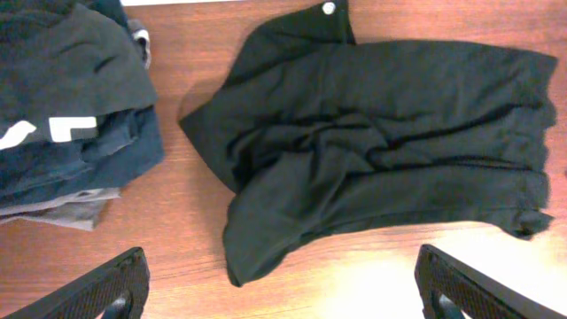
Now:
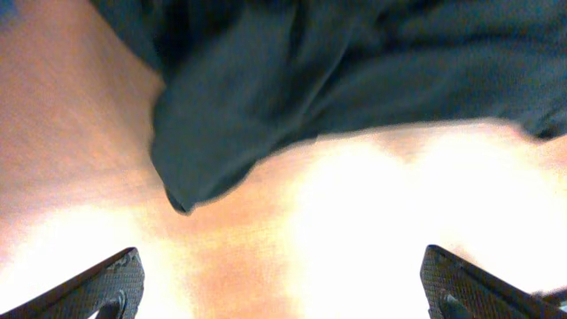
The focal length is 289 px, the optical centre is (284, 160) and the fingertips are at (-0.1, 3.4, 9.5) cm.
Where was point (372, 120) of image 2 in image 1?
[373, 220]
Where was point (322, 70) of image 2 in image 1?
[331, 186]
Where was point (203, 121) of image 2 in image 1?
[258, 217]
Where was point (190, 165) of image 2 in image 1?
[246, 248]
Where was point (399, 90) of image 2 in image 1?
[387, 198]
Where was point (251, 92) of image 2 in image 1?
[286, 200]
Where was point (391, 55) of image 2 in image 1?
[377, 176]
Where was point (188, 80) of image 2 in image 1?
[251, 192]
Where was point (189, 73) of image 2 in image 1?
[252, 189]
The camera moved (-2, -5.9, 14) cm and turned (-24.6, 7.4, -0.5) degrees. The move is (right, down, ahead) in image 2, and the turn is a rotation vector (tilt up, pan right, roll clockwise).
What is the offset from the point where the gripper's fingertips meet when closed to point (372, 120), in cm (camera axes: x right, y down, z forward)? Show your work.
Match in image 1: (373, 220)
Lens distortion: small
Without the rotation = (373, 220) rotated by (24.6, -7.4, 0.5) degrees = (333, 94)
Parallax in x = 333 - 372 = -39 px
Pixels from centre = 333 - 284 = 49 px
Depth = (focal length * move right - pixels from centre * move ahead) / parallax = (289 * (-2) - 49 * 14) / (-39) = (-578 - 686) / (-39) = -1264 / (-39) = 32.4 cm
Right of the camera = (x - centre x) * depth / focal length = (372 - 284) * 32.4 / 289 = 9.9 cm
Down from the camera = (y - centre y) * depth / focal length = (120 - 160) * 32.4 / 289 = -4.5 cm
Offset = (right, down, depth) - fingertips = (9.9, -4.5, 32.4) - (-0.1, 3.4, 9.5) = (10.0, -7.9, 22.9) cm
Between the fingers? no
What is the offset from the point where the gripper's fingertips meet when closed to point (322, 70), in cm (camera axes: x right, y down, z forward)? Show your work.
Match in image 1: (331, 186)
Lens distortion: small
Without the rotation = (331, 186) rotated by (24.6, -7.4, 0.5) degrees = (295, 58)
Parallax in x = 295 - 322 = -27 px
Pixels from centre = 295 - 284 = 11 px
Depth = (focal length * move right - pixels from centre * move ahead) / parallax = (289 * (-2) - 11 * 14) / (-27) = (-578 - 154) / (-27) = -732 / (-27) = 27.1 cm
Right of the camera = (x - centre x) * depth / focal length = (322 - 284) * 27.1 / 289 = 3.6 cm
Down from the camera = (y - centre y) * depth / focal length = (70 - 160) * 27.1 / 289 = -8.4 cm
Offset = (right, down, depth) - fingertips = (3.6, -8.4, 27.1) - (-0.1, 3.4, 9.5) = (3.7, -11.8, 17.6) cm
Between the fingers? no
